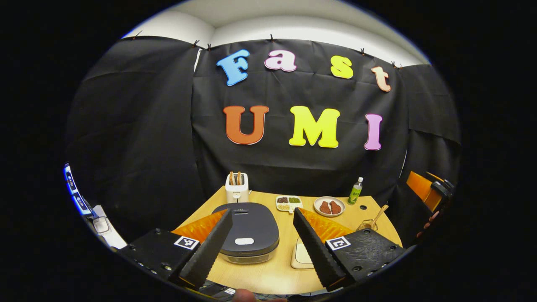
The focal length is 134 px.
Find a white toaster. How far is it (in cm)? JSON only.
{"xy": [236, 191], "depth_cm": 60.8}
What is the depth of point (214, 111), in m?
0.879
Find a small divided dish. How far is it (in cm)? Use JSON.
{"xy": [289, 203], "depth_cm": 73.0}
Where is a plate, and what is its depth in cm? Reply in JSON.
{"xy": [329, 206], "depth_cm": 67.6}
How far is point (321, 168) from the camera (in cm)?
86.9
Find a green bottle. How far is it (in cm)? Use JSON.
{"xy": [355, 191], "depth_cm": 65.0}
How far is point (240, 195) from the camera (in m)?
0.617
